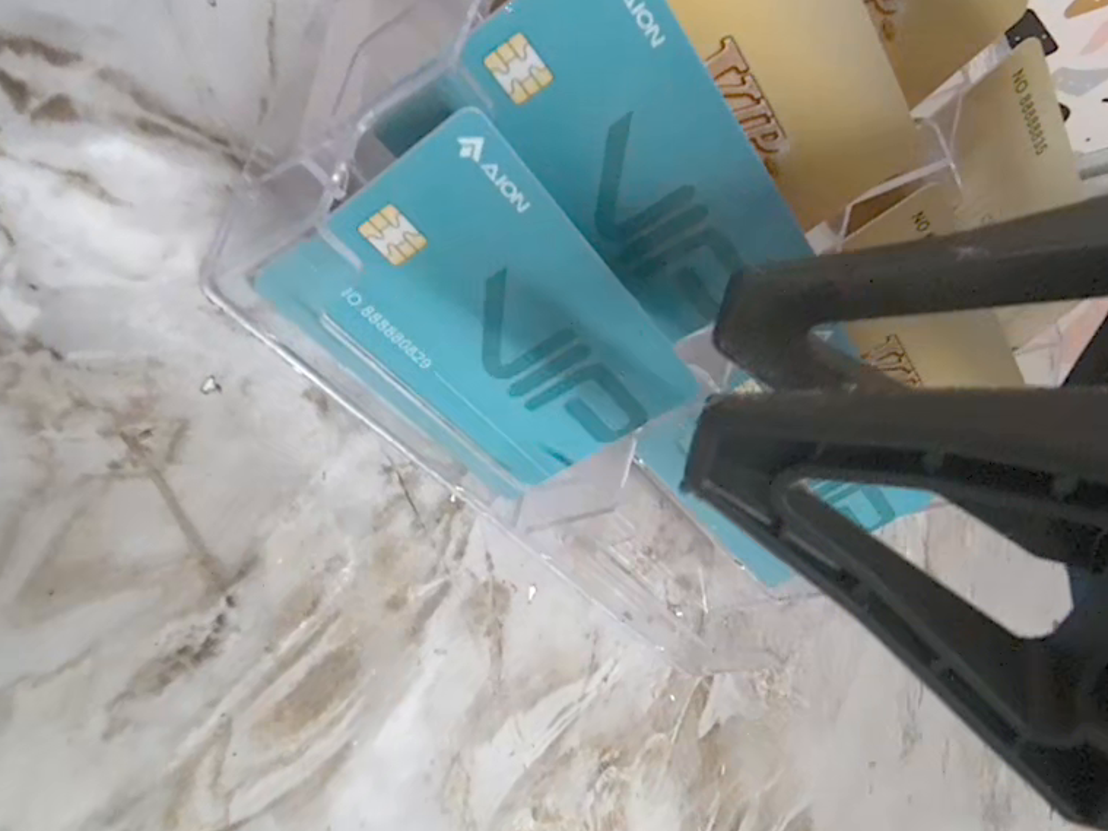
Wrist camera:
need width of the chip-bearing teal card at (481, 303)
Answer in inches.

1.9 inches

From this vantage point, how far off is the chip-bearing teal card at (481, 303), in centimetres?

19.5 centimetres

